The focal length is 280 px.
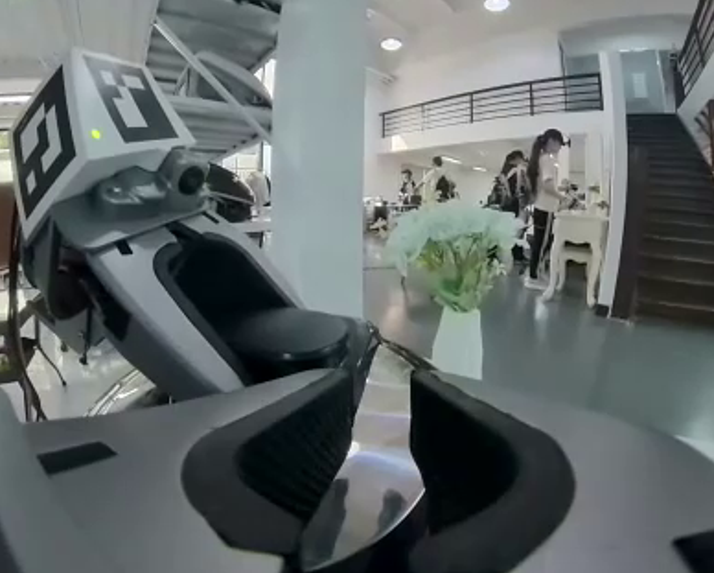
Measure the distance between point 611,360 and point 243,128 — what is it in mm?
2364

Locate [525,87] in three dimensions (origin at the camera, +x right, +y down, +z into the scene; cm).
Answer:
(378.2, -435.9, 457.3)

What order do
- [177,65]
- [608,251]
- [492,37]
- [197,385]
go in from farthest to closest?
[492,37], [608,251], [177,65], [197,385]

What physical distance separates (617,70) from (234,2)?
2.549m

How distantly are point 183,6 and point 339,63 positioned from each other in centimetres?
68.4

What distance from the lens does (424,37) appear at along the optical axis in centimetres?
559.8

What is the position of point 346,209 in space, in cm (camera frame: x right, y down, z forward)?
(-3.7, -26.1, 92.0)

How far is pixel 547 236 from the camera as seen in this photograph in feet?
7.584

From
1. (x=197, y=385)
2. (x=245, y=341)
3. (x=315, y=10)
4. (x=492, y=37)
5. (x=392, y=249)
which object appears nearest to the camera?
(x=197, y=385)

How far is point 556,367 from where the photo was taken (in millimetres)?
1356

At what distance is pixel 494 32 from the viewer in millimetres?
4496

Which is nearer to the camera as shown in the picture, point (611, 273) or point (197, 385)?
point (197, 385)

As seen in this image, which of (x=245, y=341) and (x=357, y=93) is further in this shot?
(x=357, y=93)

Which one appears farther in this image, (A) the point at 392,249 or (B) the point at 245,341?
(A) the point at 392,249

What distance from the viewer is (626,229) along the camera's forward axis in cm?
146.1

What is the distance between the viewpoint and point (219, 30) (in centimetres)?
83.2

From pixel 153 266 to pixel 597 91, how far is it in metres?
7.156

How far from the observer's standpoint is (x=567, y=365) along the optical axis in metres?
1.343

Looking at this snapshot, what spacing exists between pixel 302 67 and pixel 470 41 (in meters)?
7.455

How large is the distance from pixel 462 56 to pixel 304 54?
7.325 metres

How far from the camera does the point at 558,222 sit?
2008mm

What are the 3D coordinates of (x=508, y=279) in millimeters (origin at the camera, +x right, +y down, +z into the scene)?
(1714, -40, 2906)

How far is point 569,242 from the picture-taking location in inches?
85.80
